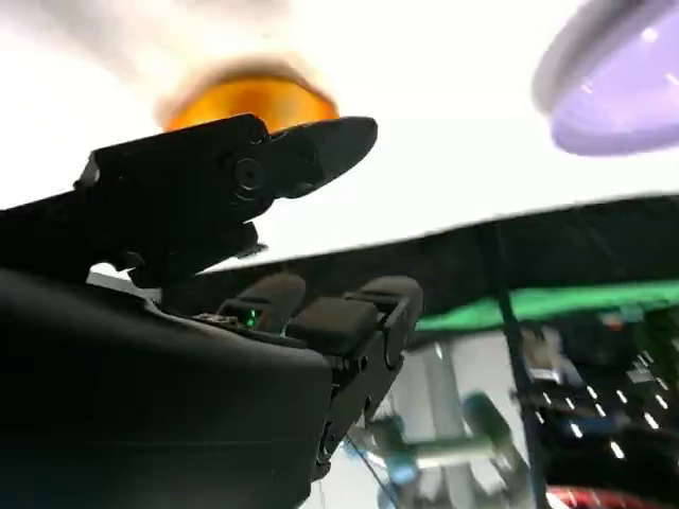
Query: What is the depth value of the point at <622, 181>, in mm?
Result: 460 millimeters
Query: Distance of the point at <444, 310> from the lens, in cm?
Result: 82.2 centimeters
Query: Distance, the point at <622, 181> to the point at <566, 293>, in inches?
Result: 16.5 inches
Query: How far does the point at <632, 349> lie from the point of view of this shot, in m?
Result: 3.506 meters
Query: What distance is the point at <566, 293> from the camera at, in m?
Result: 0.826 meters
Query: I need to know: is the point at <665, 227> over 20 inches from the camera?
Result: Yes
